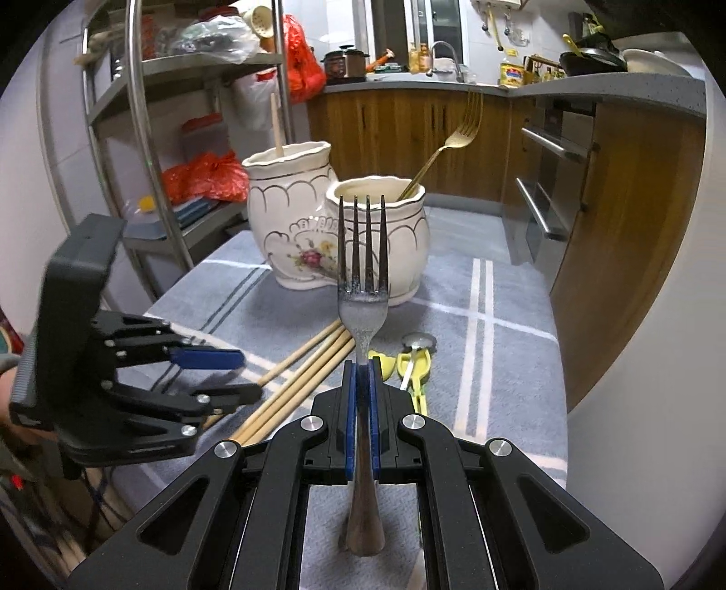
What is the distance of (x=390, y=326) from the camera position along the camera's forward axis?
23.4 centimetres

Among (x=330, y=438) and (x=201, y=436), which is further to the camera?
(x=201, y=436)

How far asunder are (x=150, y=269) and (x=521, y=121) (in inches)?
62.82

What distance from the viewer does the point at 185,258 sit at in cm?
55.6

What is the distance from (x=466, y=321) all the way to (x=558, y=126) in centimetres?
70.5

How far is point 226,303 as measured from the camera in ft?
0.889

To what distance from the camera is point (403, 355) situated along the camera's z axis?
0.205m

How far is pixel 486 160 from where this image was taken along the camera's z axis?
132.2 centimetres

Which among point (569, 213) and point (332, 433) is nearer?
point (332, 433)

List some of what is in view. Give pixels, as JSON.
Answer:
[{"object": "white two-compartment ceramic holder", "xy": [331, 226]}, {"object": "silver fork", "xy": [363, 290]}, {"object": "gold fork", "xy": [458, 135]}, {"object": "metal shelf rack", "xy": [146, 137]}]

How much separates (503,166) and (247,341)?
1597 mm

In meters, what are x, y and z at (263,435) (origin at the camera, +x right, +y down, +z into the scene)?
(-0.066, 0.089, 0.161)

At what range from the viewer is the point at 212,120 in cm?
71.3

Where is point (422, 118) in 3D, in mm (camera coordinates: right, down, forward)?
(321, -995, 1285)

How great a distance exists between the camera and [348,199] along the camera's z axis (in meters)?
0.237

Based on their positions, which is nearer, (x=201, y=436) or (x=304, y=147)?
(x=201, y=436)

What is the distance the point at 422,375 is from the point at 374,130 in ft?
5.254

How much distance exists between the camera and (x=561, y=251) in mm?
542
